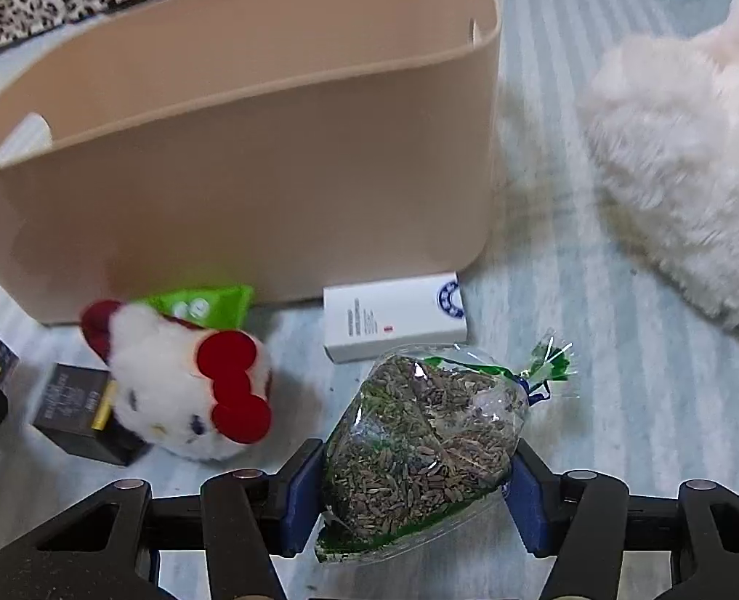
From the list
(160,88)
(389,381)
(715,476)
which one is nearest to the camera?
(389,381)

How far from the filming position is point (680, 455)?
0.595ft

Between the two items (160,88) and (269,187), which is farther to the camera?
(160,88)

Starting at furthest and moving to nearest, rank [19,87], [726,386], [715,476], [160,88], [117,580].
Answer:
[160,88] > [19,87] > [726,386] > [715,476] > [117,580]

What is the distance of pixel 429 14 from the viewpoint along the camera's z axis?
1.019 ft

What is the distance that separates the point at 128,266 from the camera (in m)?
0.230

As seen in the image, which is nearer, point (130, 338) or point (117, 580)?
point (117, 580)

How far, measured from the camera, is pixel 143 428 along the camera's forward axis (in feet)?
0.628

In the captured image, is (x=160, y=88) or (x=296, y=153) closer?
(x=296, y=153)

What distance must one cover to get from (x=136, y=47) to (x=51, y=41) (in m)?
0.482

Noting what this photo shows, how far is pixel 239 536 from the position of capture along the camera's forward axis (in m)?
0.076

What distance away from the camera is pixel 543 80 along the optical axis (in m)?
0.361

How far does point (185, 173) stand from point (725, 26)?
28.1cm

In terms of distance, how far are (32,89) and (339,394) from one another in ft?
0.982

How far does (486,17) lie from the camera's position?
21.8cm

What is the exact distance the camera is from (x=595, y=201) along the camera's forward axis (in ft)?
0.889

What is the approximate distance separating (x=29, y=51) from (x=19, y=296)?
0.640 m

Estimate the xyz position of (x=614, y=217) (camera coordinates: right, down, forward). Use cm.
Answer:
(12.7, -4.4, 26.2)

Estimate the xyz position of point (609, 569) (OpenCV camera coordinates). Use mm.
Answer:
(32, 36, 61)

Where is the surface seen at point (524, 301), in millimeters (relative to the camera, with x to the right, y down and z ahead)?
(70, 0, 240)

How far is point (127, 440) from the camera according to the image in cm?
21.2

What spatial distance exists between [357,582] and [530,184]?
22.1cm

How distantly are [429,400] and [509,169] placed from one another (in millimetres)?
211
